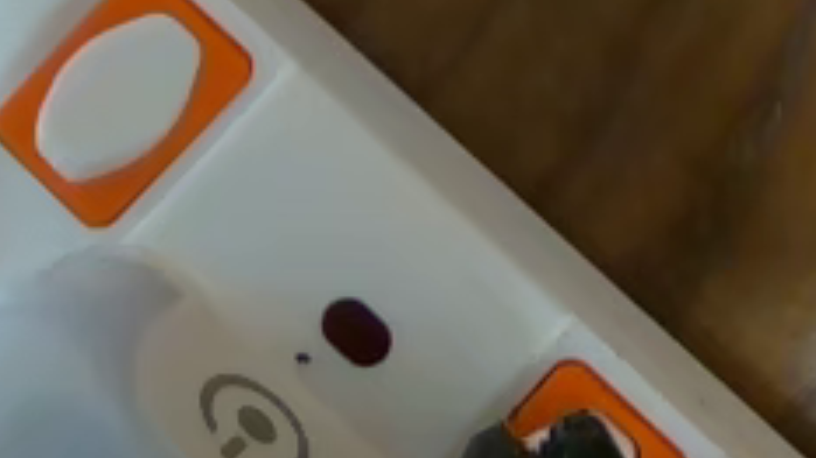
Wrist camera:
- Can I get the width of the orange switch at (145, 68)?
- Around 2.2 centimeters across.
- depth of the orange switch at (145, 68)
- That's 10.7 centimeters.
